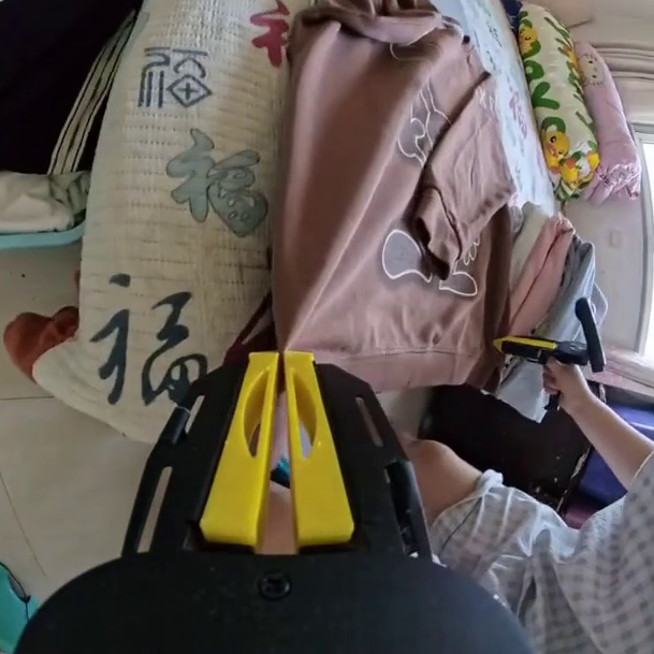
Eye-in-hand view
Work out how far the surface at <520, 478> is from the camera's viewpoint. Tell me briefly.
The camera is 99.4 cm from the surface at <520, 478>.
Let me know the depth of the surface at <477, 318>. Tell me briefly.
46.6 cm.
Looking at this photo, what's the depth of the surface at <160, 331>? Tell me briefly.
18.9 cm or so.
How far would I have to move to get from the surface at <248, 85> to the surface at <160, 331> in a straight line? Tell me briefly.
Roughly 20.6 cm.
